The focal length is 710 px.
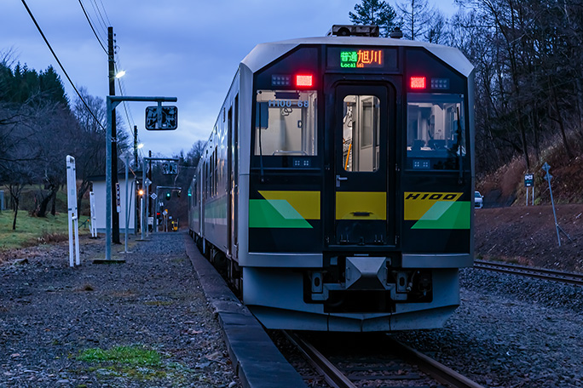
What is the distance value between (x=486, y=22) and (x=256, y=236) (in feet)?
100

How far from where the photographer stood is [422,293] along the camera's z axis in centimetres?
751

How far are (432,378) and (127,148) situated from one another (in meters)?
66.6

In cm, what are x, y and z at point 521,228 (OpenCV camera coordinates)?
(823, 124, 2534)

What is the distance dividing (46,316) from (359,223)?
15.0ft

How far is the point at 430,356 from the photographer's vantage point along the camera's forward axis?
24.3 feet

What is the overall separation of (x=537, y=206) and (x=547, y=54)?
8.54 metres

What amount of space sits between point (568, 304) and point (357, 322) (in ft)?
20.3

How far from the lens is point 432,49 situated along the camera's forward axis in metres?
7.61

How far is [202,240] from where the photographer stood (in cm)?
2206

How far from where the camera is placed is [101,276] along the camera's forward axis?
1566 centimetres

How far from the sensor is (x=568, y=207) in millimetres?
25750

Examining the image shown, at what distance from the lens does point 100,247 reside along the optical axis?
2853 cm

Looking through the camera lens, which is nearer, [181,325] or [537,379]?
[537,379]

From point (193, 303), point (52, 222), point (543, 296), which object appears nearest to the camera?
point (193, 303)

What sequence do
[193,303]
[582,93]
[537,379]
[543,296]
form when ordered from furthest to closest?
[582,93]
[543,296]
[193,303]
[537,379]

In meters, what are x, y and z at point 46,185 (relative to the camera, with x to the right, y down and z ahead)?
(-18.58, -0.61, 53.66)

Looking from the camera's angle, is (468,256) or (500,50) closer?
(468,256)

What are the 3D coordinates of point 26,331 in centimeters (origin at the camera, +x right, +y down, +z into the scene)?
(-302, 157, 809)

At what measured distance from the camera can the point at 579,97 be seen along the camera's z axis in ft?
109

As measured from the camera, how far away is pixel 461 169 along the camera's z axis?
7434 mm

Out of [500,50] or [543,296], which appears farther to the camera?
[500,50]

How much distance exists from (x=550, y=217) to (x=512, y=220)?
234cm
